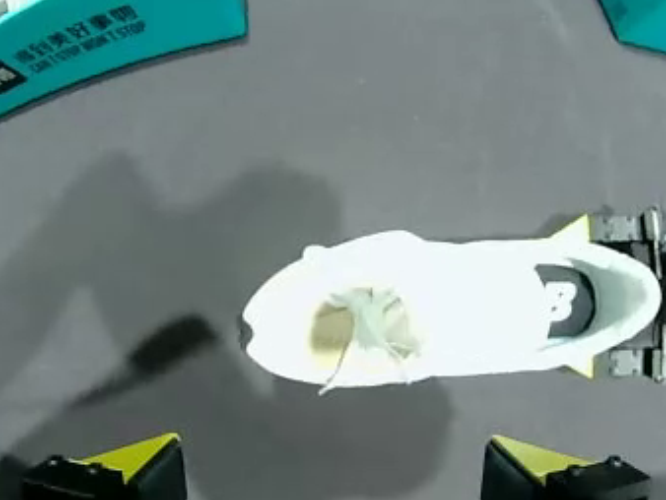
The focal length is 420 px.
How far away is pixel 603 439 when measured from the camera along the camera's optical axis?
0.304 m

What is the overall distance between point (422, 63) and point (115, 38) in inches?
11.20

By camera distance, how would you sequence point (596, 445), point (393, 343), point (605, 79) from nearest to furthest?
1. point (393, 343)
2. point (596, 445)
3. point (605, 79)

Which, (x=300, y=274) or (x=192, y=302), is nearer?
(x=300, y=274)

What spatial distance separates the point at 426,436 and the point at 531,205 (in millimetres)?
216

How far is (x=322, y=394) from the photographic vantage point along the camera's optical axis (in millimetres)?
323

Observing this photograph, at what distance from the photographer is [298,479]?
0.316 meters

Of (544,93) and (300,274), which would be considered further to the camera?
(544,93)

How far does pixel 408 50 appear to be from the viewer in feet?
1.150

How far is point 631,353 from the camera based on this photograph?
0.818ft

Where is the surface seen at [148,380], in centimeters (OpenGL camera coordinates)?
(-16.5, -11.2, -33.1)

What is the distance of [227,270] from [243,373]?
0.085 m

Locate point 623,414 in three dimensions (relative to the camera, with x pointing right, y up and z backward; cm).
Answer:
(27.9, -15.1, -30.6)

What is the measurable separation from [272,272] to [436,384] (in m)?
0.162

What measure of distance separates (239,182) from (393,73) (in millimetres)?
165

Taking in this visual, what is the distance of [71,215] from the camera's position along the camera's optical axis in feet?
1.152

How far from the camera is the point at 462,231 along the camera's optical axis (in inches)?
13.05

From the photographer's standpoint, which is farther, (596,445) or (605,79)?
(605,79)

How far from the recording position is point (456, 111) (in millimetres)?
343

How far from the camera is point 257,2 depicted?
364mm

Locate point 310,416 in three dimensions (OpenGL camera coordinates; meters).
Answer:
(-0.020, -0.135, -0.322)

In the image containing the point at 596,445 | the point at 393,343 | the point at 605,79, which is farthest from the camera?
the point at 605,79

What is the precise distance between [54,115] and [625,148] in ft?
1.943
